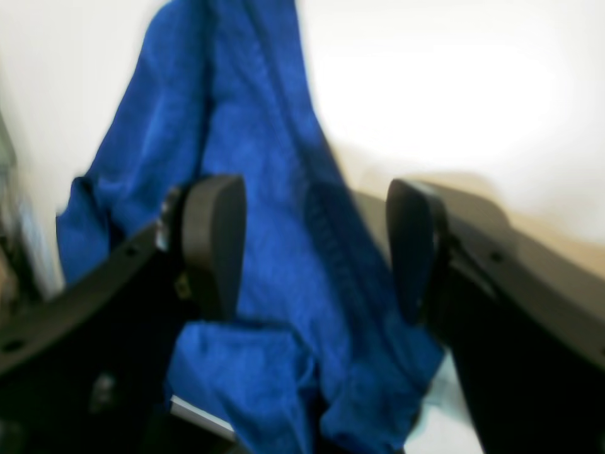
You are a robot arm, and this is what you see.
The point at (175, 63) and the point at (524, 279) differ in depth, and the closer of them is the point at (524, 279).
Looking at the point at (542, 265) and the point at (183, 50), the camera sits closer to the point at (542, 265).
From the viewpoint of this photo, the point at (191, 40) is 17.3 cm away.
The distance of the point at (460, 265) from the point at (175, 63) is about 17.1 cm.
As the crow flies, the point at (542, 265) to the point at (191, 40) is 18.0 cm.
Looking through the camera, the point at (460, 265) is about 7.7 cm away.
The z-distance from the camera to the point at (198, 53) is 17.7 cm.
